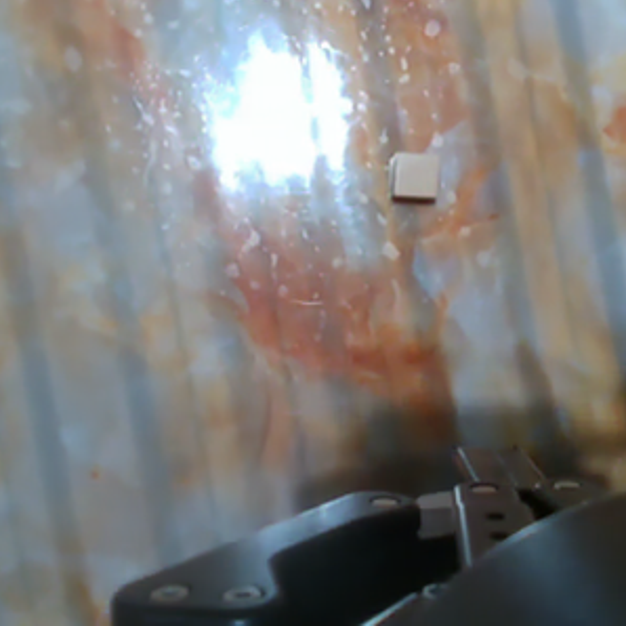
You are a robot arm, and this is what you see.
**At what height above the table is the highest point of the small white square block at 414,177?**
1.6 centimetres

